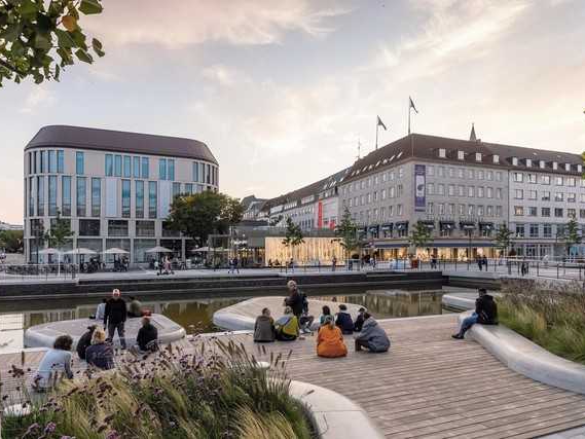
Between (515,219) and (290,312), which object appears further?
(515,219)

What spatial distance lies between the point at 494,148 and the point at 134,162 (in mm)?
61942

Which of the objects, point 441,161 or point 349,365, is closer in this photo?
point 349,365

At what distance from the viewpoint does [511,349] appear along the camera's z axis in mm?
8646

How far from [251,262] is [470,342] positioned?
115 feet

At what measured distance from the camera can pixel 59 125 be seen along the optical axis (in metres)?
65.1

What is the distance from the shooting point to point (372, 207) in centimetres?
7431

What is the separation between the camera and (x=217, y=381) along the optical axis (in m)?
5.06

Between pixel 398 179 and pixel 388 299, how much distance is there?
41.6m

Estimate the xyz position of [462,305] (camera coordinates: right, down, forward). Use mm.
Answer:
(8750, 4473, 22474)

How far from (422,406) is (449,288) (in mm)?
33087

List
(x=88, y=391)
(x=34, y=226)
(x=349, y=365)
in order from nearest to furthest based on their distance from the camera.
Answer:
(x=88, y=391), (x=349, y=365), (x=34, y=226)

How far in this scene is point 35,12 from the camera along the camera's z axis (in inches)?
87.6

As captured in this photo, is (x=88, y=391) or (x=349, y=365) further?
(x=349, y=365)

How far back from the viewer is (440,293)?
32937 mm

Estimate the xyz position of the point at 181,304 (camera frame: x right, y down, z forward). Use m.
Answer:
(-6.79, 5.20, 25.71)

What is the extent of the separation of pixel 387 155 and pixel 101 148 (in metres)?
47.0

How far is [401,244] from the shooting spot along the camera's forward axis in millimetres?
65104

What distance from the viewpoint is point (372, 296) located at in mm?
30358

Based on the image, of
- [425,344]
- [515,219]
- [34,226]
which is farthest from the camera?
[515,219]

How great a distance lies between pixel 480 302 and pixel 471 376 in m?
3.95

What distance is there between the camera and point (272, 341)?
11.4 m

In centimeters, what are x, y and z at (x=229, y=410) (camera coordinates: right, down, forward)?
(-69, 208, 462)
